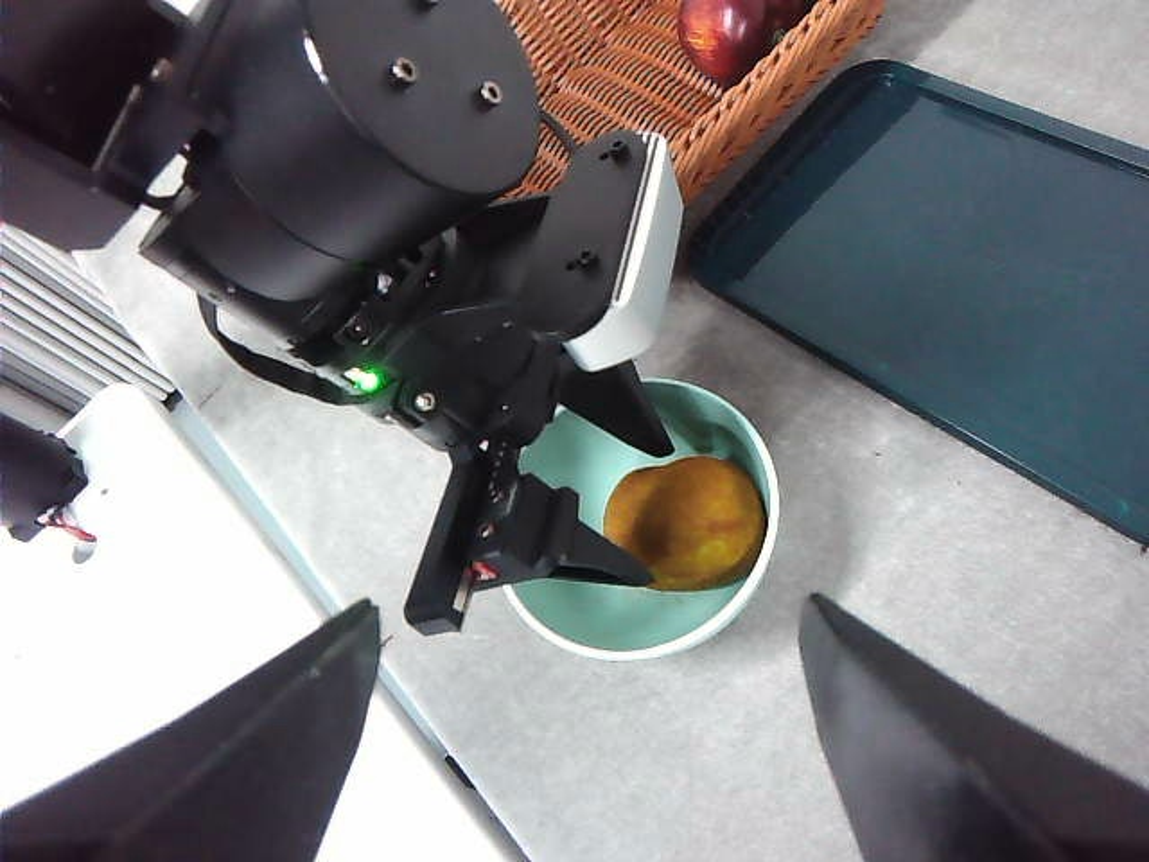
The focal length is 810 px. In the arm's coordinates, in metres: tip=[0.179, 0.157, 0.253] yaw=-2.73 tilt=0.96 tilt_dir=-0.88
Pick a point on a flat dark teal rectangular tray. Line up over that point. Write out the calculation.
Flat dark teal rectangular tray: at (954, 252)
Where the gripper would land: (803, 798)
Offset right in the picture ~ 0.100 m
Offset up in the picture ~ 0.230 m
Picture right, in the arm's axes = (cos(yaw), sin(yaw)) = (cos(-2.73), sin(-2.73)) = (-0.916, -0.400)
Picture up, in the arm's axes = (-sin(yaw), cos(yaw)) = (0.400, -0.916)
Move = offset right * picture right + offset up * picture up = 0.100 * (-0.916, -0.400) + 0.230 * (0.400, -0.916) = (0.000, -0.251) m
Goal = tip + move = (0.179, 0.157) + (0.000, -0.251) = (0.179, -0.094) m
Length of the move = sqrt(0.000**2 + (-0.251)**2) = 0.251 m
Lined up already (within 0.02 m)? 0.251 >= 0.02, so no
